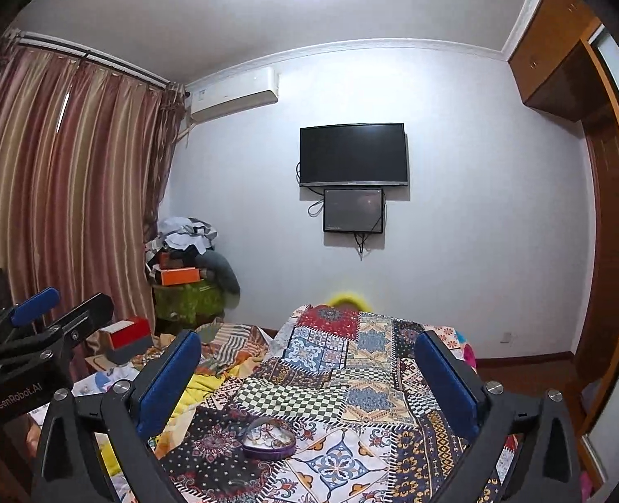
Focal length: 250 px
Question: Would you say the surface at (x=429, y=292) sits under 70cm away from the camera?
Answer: Nope.

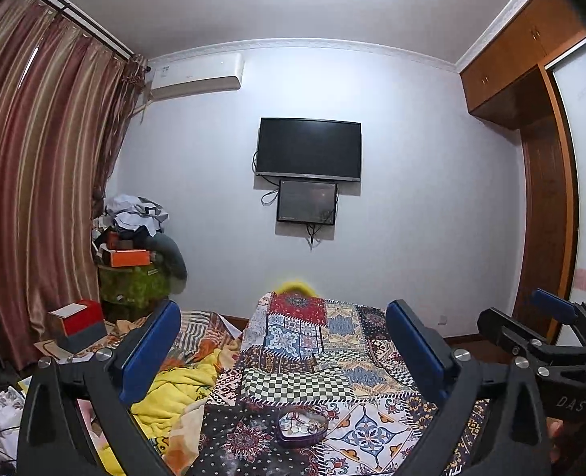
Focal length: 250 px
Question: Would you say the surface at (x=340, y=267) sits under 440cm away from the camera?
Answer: Yep.

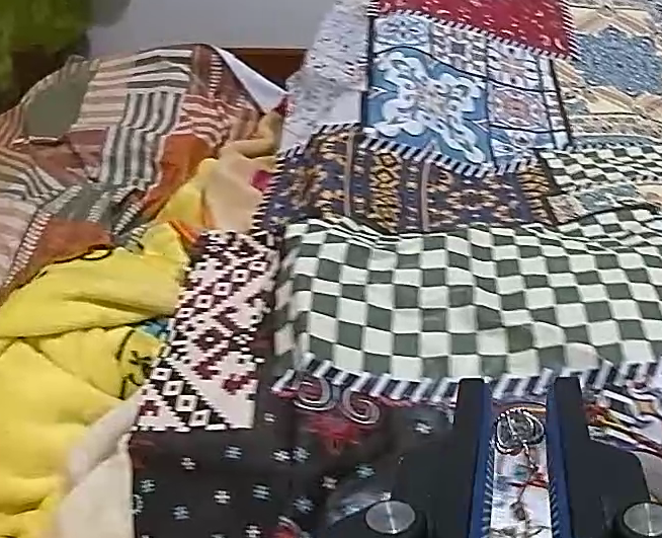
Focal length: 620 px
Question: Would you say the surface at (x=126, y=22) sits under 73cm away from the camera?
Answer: Nope.

